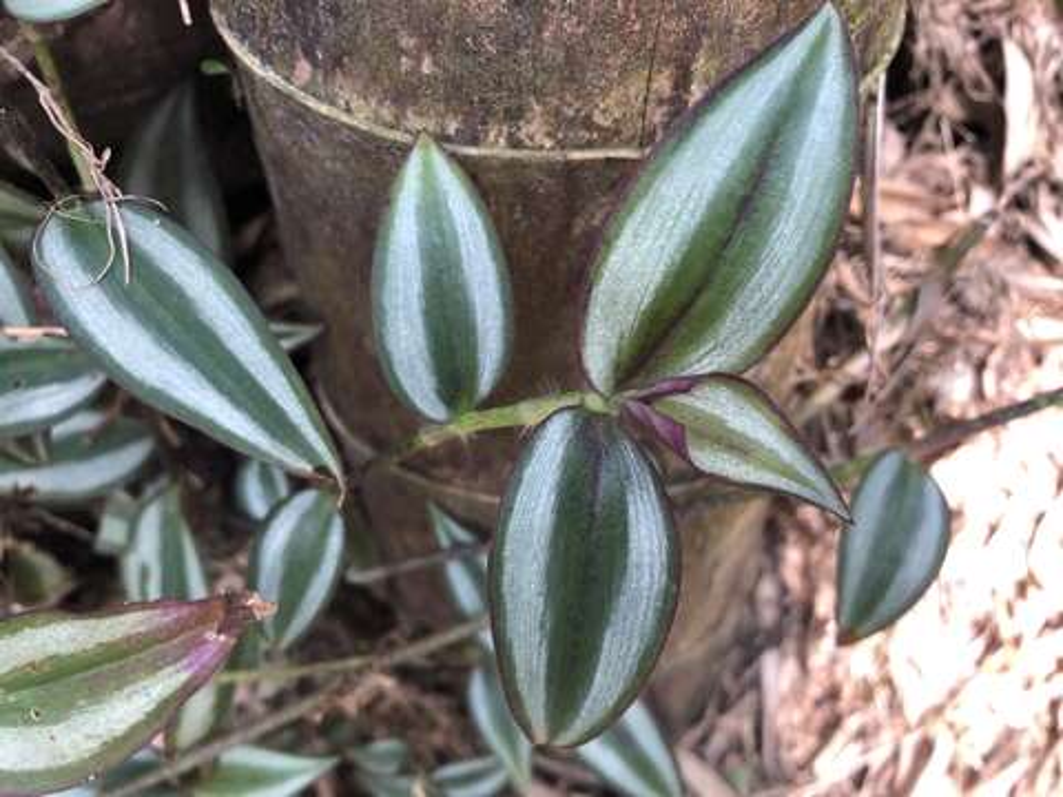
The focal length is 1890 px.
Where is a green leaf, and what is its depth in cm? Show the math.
Location: (579, 578)
Opposite edges: (570, 742), (592, 415)
Size in pixels = √((592 − 570)² + (742 − 415)²) = 328 px
True size ≈ 5.0 cm
Distance = focal length × true size ÷ size in pixels = 1890 × 5.0 ÷ 328 = 28.8 cm
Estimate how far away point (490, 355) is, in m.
0.317
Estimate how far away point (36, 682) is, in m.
0.298
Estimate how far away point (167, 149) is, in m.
0.384
